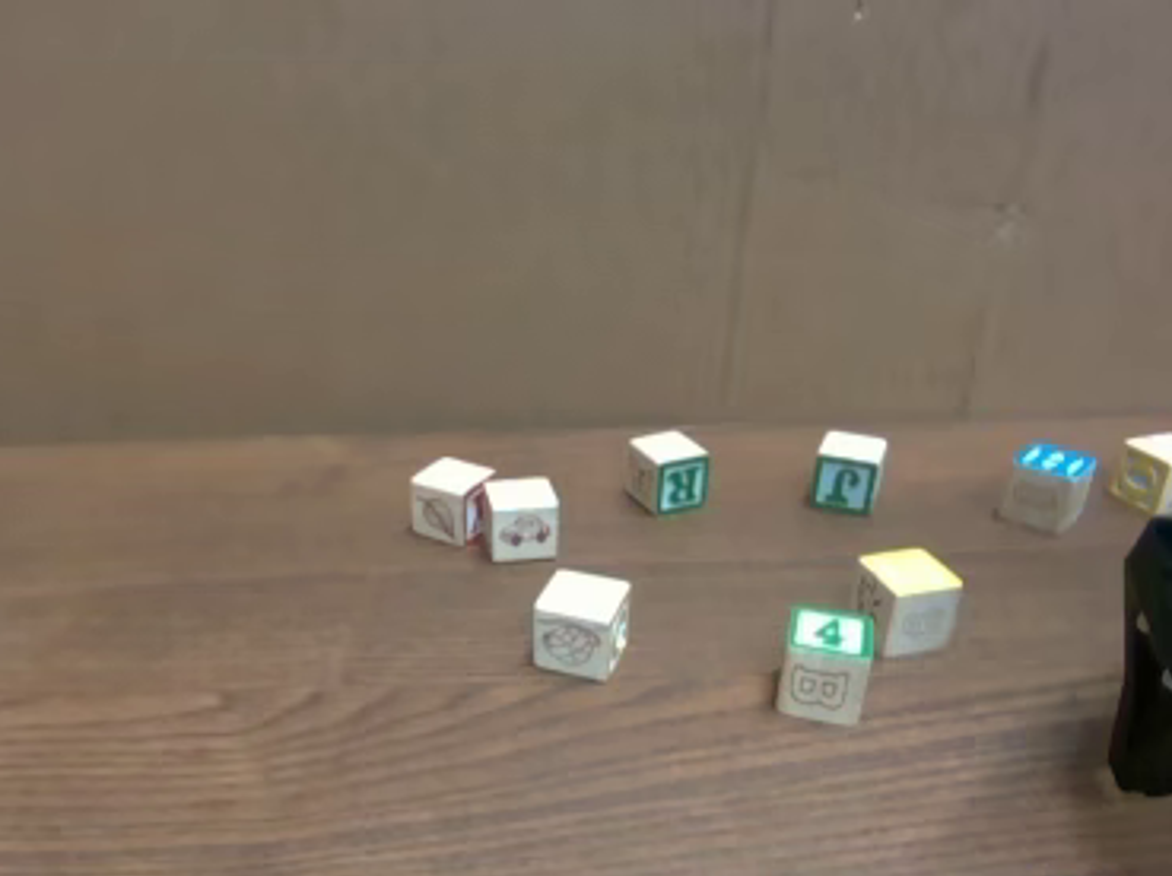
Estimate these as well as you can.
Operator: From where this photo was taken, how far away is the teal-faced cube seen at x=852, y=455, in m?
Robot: ~0.505 m.
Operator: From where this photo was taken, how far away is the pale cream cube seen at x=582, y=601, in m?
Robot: ~0.395 m.
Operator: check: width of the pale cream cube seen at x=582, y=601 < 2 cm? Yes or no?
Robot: No.
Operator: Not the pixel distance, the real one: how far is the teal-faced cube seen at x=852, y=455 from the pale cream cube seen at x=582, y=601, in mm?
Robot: ~194 mm.
